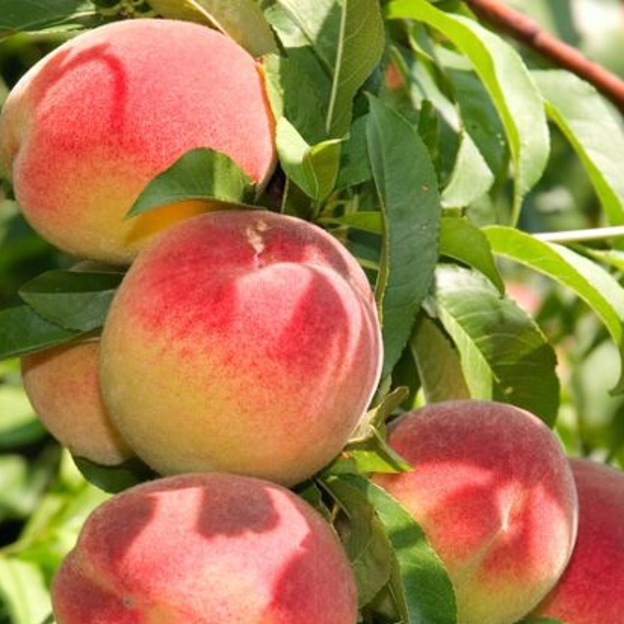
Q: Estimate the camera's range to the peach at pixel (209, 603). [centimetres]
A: 65.1
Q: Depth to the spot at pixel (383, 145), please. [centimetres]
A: 71.7
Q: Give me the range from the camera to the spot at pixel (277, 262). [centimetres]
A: 68.3
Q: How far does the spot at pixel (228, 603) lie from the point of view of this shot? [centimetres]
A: 65.2
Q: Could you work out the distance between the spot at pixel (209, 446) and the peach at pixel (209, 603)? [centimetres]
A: 4.9
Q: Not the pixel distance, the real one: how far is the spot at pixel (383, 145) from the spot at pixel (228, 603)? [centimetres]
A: 14.1
